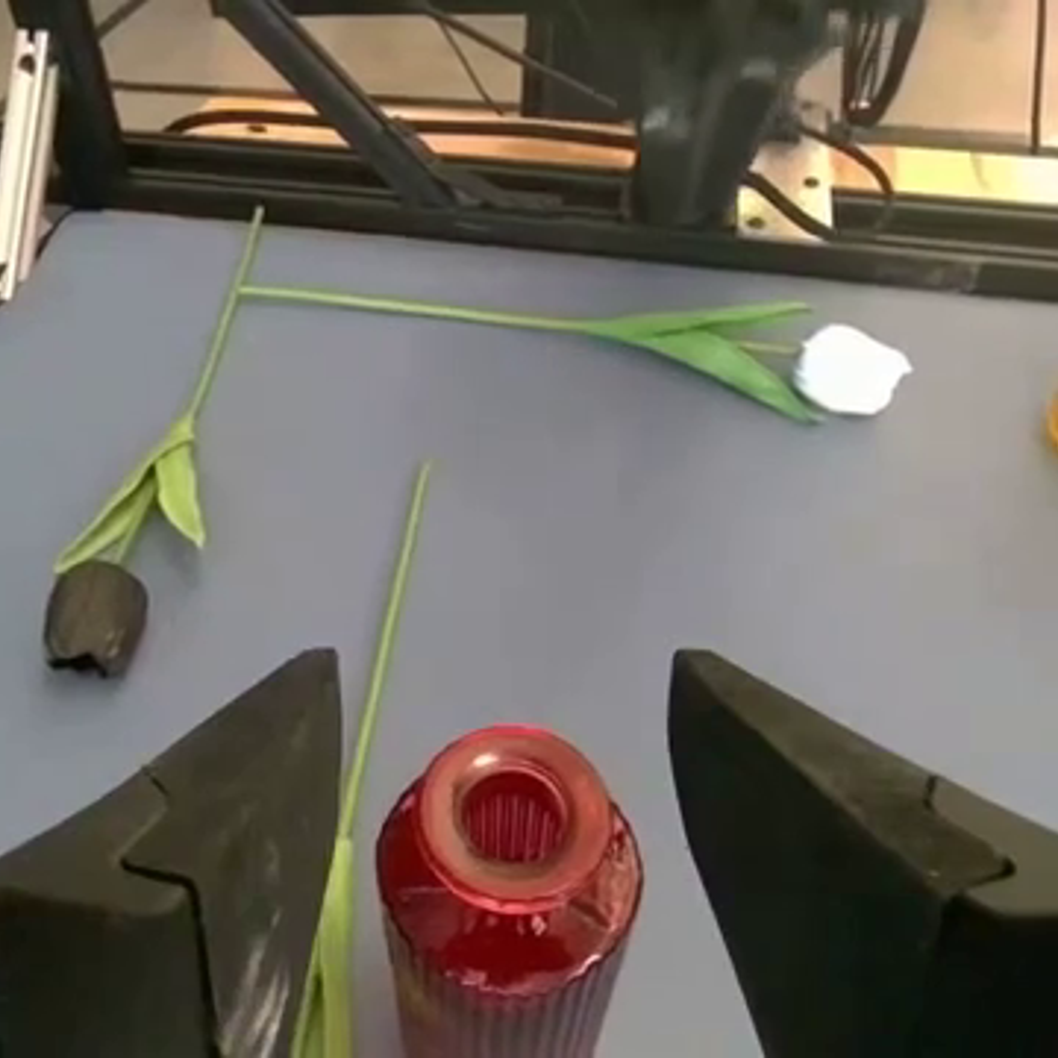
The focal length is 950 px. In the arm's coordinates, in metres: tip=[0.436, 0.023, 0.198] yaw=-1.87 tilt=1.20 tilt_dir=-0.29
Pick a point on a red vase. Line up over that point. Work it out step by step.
Red vase: pixel (506, 839)
Going straight down, the gripper lands at: (492, 979)
Offset right in the picture ≈ 0.003 m
Offset up in the picture ≈ 0.023 m
Picture right, in the arm's axes = (cos(yaw), sin(yaw)) = (cos(-1.87), sin(-1.87)) = (-0.295, -0.956)
Picture up, in the arm's axes = (-sin(yaw), cos(yaw)) = (0.956, -0.295)
Move = offset right × picture right + offset up × picture up = 0.003 × (-0.295, -0.956) + 0.023 × (0.956, -0.295) = (0.021, -0.010) m
Goal = tip + move = (0.436, 0.023) + (0.021, -0.010) = (0.457, 0.013) m
Distance to move = √(0.021² + (-0.010)²) = 0.023 m
Already lined up (within 0.02 m)? 0.023 ≥ 0.02, so no
